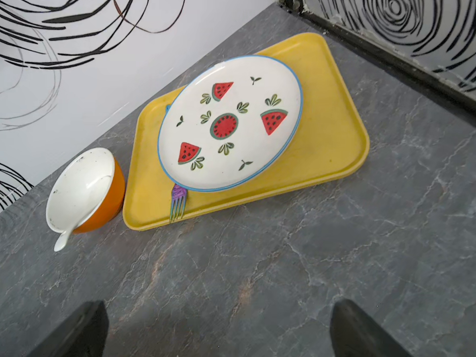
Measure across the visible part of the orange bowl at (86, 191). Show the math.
Actual span ≈ 12.2 cm
Edge pixels: (45, 217), (122, 172)
Span in pixels = √((122 − 45)² + (217 − 172)²) = 89 px
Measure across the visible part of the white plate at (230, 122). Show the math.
Actual span ≈ 20.0 cm
Edge pixels: (171, 179), (289, 68)
Span in pixels = √((289 − 171)² + (179 − 68)²) = 162 px
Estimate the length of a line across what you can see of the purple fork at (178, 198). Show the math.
Actual span ≈ 4.3 cm
Edge pixels: (176, 219), (180, 186)
Span in pixels = √((180 − 176)² + (219 − 186)²) = 33 px
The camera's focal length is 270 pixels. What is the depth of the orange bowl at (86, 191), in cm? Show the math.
Distance from the camera = focal length × actual span / span in pixels = 270 × 12.2 / 89 = 37.0 cm
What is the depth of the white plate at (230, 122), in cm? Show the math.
Distance from the camera = focal length × actual span / span in pixels = 270 × 20.0 / 162 = 33.3 cm
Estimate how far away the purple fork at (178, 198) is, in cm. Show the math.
Distance from the camera = focal length × actual span / span in pixels = 270 × 4.3 / 33 = 35.2 cm
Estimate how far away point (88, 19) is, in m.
0.425
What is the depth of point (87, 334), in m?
0.082
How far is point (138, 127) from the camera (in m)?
0.448
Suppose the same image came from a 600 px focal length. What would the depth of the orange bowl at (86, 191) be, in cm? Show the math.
Distance from the camera = focal length × actual span / span in pixels = 600 × 12.2 / 89 = 82.2 cm
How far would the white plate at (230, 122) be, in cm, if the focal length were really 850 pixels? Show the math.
Distance from the camera = focal length × actual span / span in pixels = 850 × 20.0 / 162 = 104.9 cm
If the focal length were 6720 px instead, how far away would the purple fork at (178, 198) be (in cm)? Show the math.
Distance from the camera = focal length × actual span / span in pixels = 6720 × 4.3 / 33 = 875.6 cm
